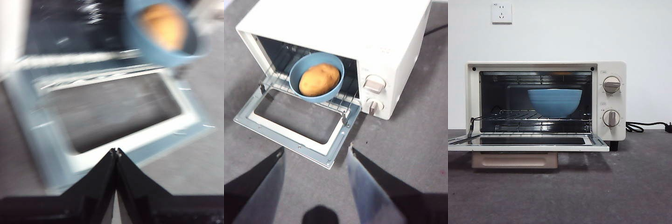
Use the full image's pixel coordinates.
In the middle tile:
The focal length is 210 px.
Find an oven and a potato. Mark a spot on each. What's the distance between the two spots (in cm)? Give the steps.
Oven: pixel (350, 23), depth ≈ 39.4 cm
Potato: pixel (319, 79), depth ≈ 43.2 cm
Offset in the image plane ≈ 11.4 cm
Depth offset = 43.2 - 39.4 = 3.8 cm
Straight-line distance = sqrt(offset in the image plane^2 + depth offset^2) = sqrt(11.4^2 + 3.8^2) = 12.0 cm
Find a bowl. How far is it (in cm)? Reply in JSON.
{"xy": [295, 76], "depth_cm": 47.4}
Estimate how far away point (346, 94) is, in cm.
48.4
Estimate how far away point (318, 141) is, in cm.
51.5
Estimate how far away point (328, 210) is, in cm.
42.9
